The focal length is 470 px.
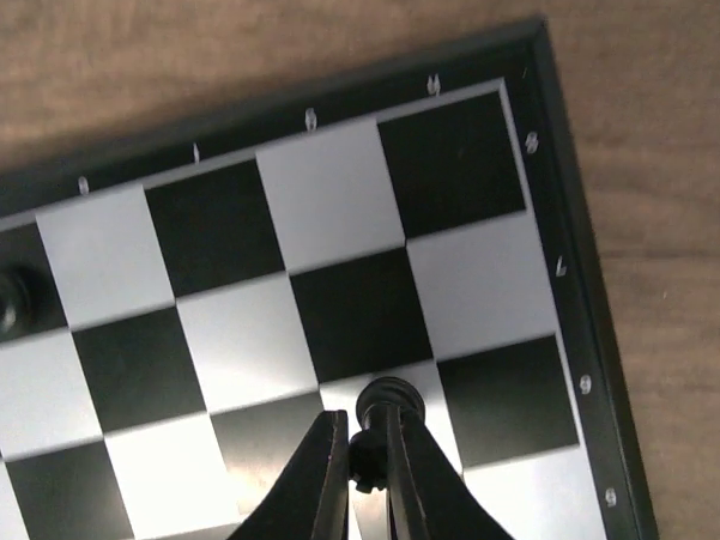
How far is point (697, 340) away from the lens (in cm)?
13.3

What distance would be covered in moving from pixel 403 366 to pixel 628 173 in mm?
83

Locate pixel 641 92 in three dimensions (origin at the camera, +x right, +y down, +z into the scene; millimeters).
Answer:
(78, -49, 128)

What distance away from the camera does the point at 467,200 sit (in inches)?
4.61

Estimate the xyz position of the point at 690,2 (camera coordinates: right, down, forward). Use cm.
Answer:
(8.9, -7.2, 12.5)

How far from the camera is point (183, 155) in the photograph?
0.12m

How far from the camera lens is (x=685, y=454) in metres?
0.14

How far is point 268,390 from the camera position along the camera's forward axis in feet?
0.41

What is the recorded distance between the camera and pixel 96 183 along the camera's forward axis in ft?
0.40

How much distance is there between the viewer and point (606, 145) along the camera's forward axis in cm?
13.0

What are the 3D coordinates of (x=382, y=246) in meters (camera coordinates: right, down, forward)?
(0.006, -0.006, 0.120)

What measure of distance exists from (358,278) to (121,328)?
6.6cm

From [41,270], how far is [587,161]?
15.4 centimetres

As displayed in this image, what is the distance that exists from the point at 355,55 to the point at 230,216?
0.06 m

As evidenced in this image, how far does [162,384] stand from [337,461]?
74 millimetres

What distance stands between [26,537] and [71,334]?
6.3cm

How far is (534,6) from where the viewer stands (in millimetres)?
127

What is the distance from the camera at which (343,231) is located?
0.12 metres
